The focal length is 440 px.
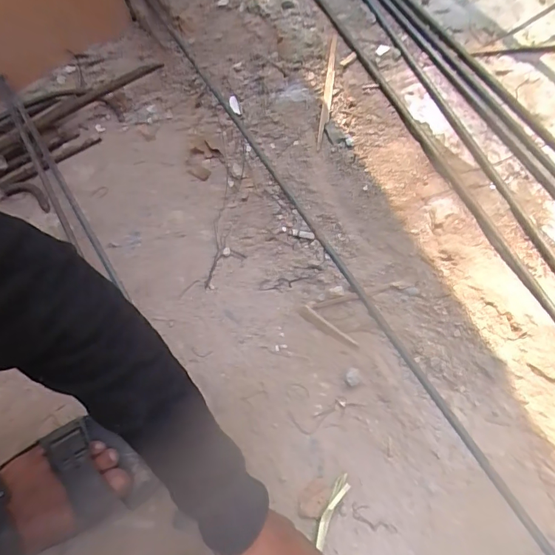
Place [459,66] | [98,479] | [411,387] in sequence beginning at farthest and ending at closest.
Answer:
[459,66]
[411,387]
[98,479]

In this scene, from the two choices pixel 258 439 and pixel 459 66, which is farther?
pixel 459 66

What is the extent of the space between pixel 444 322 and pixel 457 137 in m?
0.234

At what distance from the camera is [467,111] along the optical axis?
56.3 cm

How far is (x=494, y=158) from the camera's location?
1.762ft

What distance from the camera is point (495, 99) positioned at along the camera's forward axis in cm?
56.9

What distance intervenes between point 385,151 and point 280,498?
425mm

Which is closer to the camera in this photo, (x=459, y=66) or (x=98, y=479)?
(x=98, y=479)

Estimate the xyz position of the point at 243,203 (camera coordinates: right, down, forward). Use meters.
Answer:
(-0.046, -0.099, 0.587)

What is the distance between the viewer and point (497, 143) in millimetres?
543

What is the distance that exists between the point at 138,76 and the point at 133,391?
1.670 ft

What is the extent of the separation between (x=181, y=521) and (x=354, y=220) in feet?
1.296

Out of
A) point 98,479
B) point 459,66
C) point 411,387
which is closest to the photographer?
point 98,479

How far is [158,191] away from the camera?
60.9 cm

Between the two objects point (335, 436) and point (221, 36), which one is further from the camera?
point (221, 36)

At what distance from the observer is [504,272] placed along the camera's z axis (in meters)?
0.491

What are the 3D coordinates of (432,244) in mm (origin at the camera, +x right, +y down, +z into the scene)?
(182, -39, 522)

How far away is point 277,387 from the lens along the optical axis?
0.511 meters

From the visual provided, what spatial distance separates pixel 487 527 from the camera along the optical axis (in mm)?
459

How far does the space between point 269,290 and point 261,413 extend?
0.484 ft

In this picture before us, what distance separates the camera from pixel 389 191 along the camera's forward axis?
548 millimetres

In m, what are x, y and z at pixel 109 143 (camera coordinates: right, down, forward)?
(-0.245, -0.196, 0.646)

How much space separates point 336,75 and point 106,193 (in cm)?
35.1
